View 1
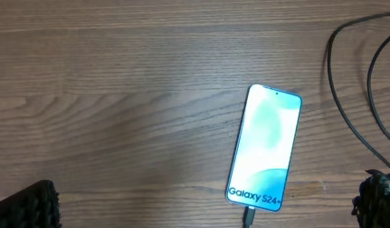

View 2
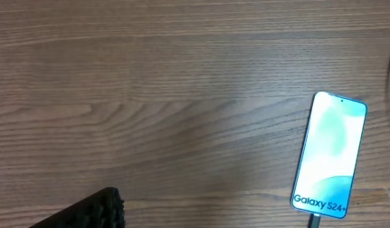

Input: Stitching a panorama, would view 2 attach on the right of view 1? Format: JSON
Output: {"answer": "no"}
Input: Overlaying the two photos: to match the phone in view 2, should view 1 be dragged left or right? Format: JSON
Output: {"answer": "right"}
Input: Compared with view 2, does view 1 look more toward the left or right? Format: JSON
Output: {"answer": "right"}
